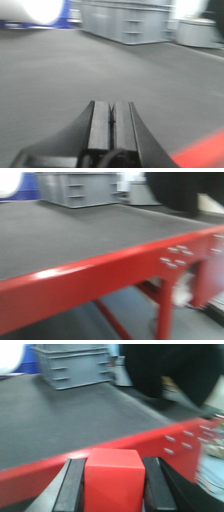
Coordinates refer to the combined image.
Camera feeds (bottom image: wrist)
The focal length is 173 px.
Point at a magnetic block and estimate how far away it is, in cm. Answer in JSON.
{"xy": [115, 471], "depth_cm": 9.3}
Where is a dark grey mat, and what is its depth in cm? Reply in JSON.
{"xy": [70, 421], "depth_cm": 76.6}
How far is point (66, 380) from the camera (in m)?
1.20
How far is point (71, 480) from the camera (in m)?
0.09
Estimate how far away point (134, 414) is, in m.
0.81
